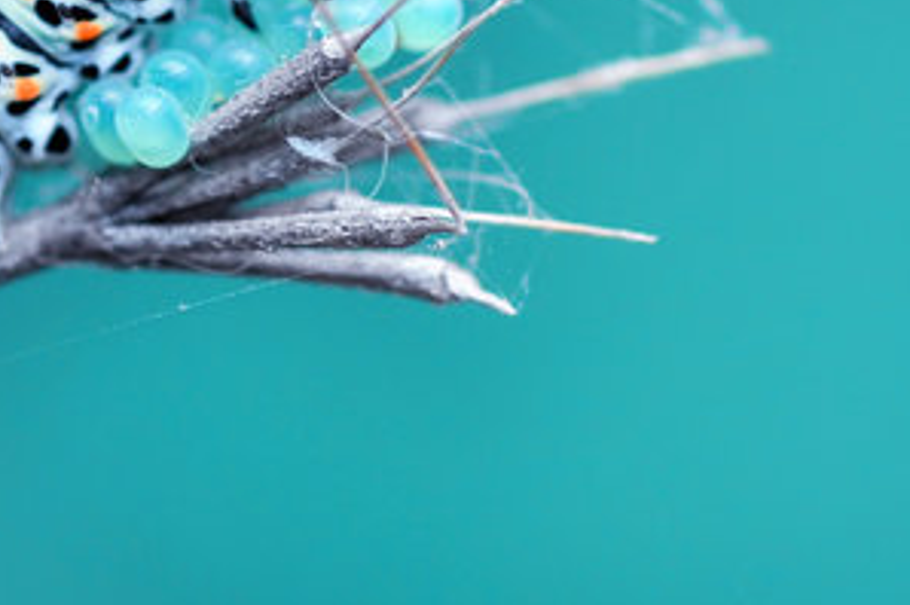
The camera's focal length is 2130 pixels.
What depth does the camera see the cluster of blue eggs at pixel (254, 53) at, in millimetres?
Around 89 mm.

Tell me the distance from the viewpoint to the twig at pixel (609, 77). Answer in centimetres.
Around 9 cm.

